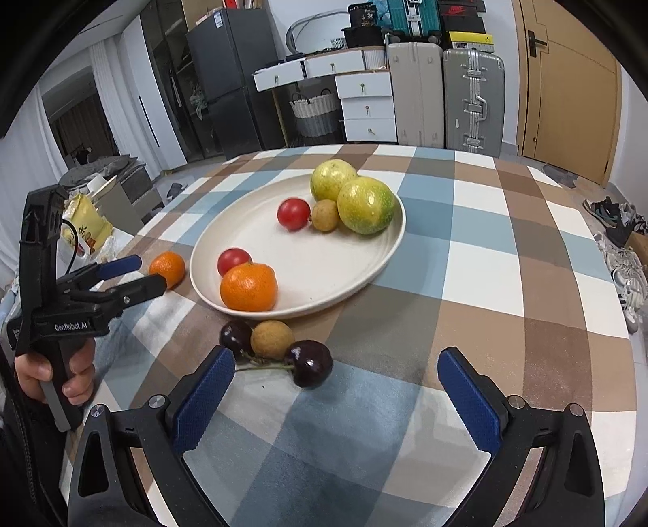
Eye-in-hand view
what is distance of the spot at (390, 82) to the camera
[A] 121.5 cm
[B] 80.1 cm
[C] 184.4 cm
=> [A] 121.5 cm
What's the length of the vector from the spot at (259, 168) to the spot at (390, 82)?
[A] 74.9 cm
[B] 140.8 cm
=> [B] 140.8 cm
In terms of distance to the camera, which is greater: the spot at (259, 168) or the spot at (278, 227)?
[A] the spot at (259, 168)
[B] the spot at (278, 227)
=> [A] the spot at (259, 168)
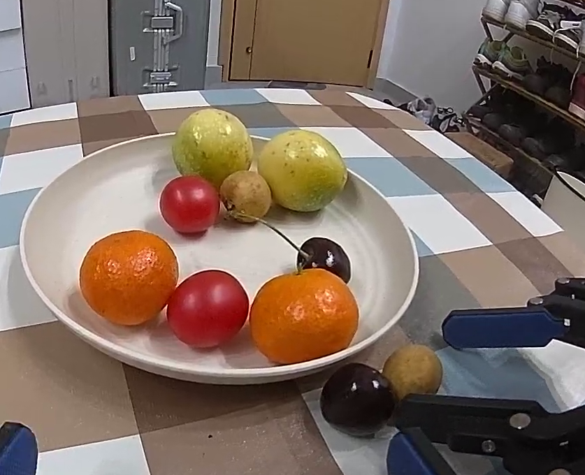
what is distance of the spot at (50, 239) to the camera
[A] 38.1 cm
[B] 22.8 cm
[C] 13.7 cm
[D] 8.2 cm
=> [B] 22.8 cm
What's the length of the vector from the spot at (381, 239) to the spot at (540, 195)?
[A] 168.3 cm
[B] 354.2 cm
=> [A] 168.3 cm
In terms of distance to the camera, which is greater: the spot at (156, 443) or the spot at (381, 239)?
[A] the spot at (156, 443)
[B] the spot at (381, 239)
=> [B] the spot at (381, 239)
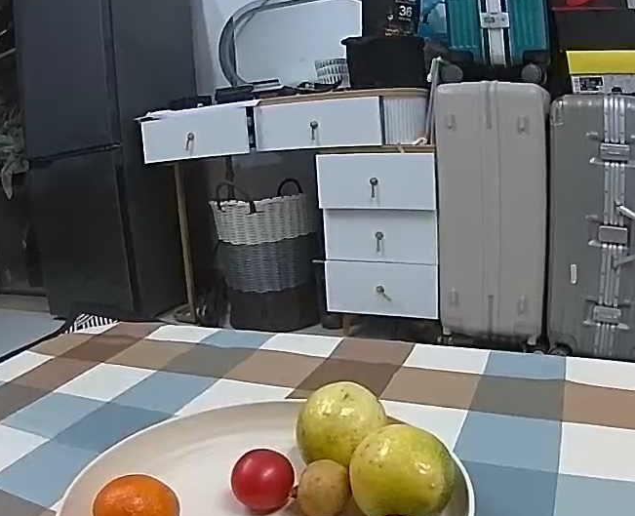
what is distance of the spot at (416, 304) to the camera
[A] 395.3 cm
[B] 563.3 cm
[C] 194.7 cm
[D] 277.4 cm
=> [C] 194.7 cm
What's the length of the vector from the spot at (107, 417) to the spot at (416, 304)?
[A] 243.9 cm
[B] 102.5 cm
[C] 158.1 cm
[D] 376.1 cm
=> [C] 158.1 cm
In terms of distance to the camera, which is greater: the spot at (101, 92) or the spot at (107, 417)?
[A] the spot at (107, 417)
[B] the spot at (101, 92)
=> [B] the spot at (101, 92)
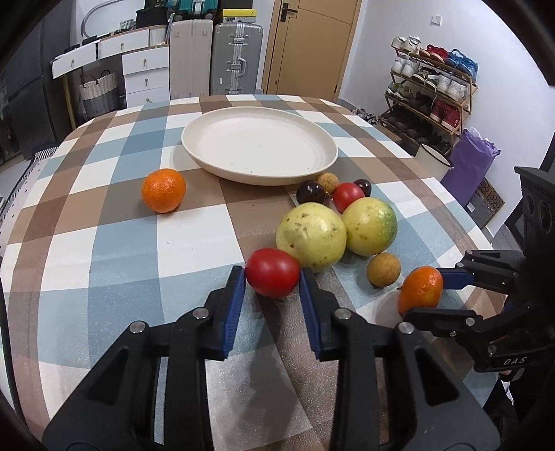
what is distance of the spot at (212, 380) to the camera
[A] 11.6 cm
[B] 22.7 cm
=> [A] 11.6 cm
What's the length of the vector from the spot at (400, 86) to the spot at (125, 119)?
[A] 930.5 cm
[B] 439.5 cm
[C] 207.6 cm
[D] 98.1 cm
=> [C] 207.6 cm
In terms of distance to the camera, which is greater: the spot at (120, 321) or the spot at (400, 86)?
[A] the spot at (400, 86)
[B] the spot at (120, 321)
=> [A] the spot at (400, 86)
